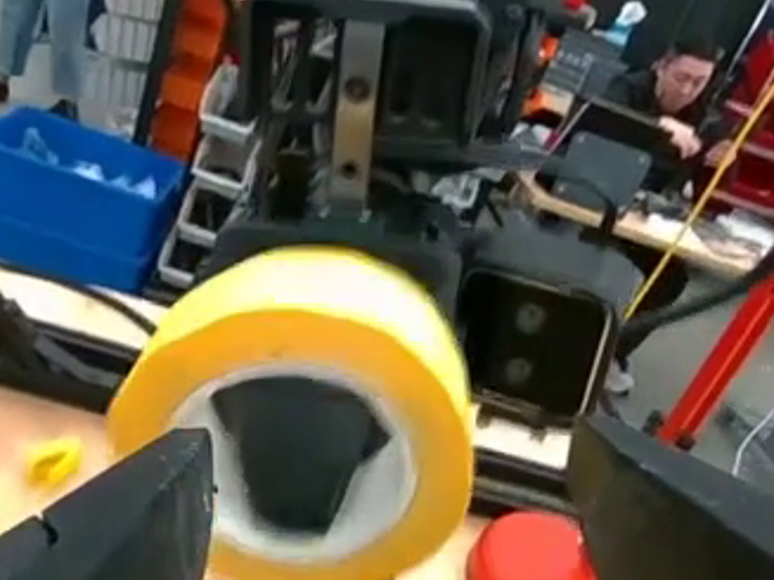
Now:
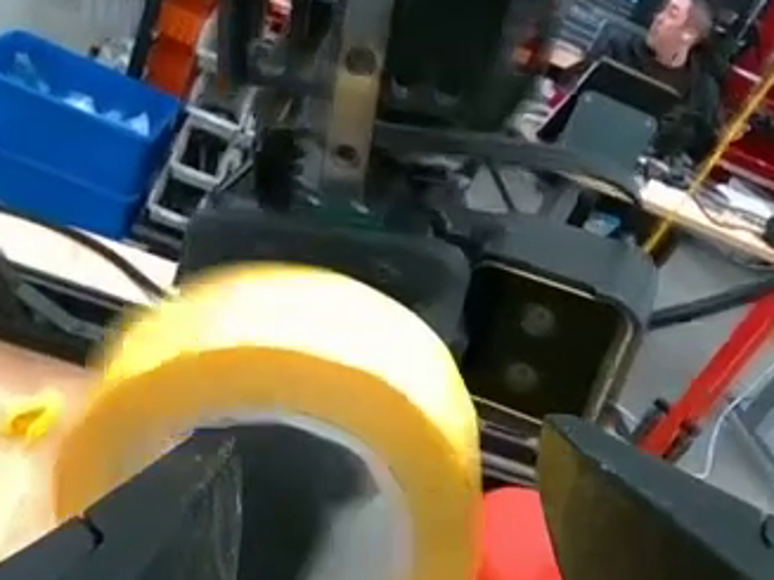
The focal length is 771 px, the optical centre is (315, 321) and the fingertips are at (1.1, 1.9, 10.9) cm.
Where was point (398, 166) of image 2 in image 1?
[398, 194]
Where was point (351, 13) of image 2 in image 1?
[347, 50]
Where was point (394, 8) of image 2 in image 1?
[383, 46]
